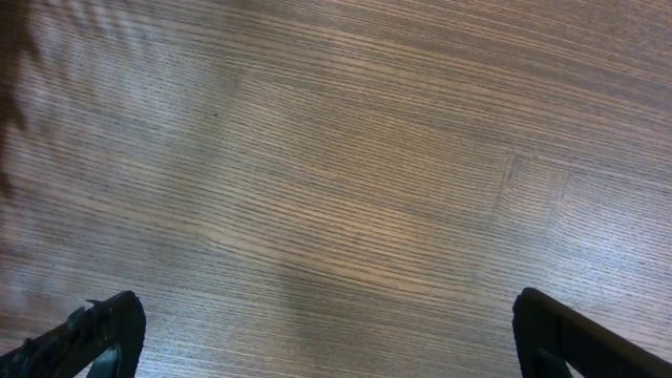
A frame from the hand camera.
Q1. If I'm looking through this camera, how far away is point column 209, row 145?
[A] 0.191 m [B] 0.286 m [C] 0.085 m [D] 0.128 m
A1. A

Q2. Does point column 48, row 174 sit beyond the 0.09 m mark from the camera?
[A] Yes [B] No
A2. A

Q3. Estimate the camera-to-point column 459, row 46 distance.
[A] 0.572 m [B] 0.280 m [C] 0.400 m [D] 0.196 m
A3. D

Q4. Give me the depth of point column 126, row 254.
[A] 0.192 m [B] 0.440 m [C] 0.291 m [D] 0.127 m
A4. A

